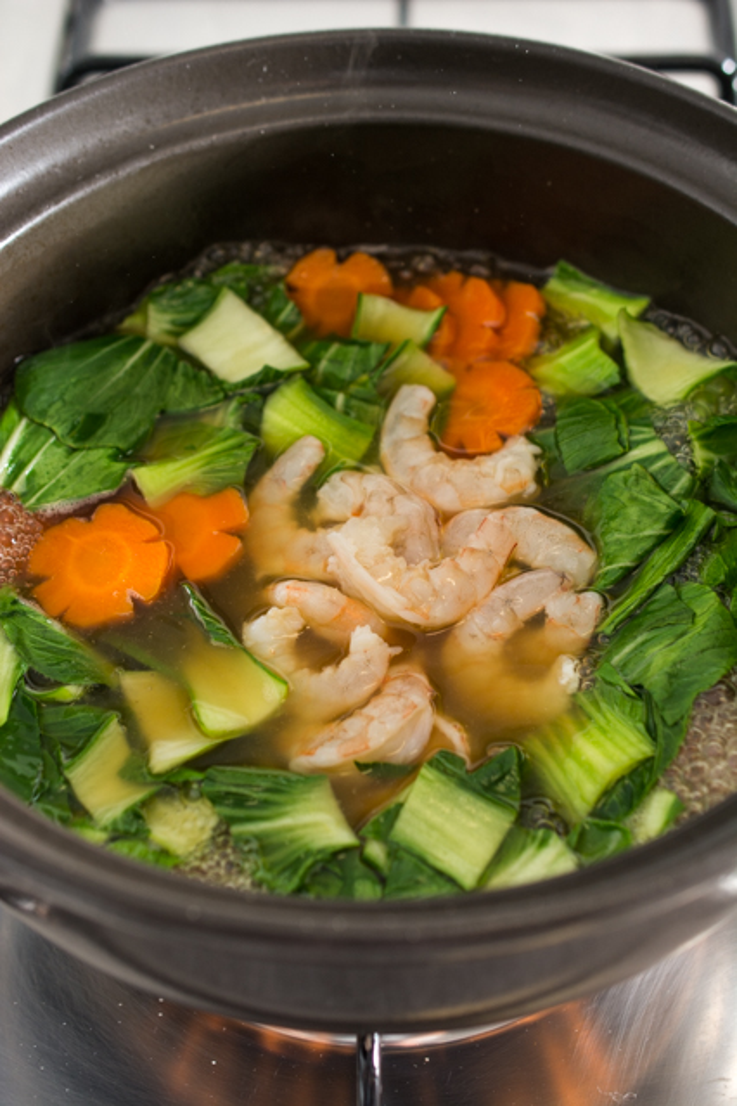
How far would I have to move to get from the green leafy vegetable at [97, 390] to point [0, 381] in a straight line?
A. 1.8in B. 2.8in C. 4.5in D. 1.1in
D

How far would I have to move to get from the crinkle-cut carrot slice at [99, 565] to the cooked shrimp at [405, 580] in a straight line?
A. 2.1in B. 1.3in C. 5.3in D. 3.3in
D

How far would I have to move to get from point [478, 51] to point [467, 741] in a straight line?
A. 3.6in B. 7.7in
B

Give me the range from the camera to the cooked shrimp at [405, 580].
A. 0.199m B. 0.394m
B

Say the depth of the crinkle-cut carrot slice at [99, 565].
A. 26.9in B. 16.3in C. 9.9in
B

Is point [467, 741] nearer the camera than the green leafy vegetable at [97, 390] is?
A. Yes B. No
A

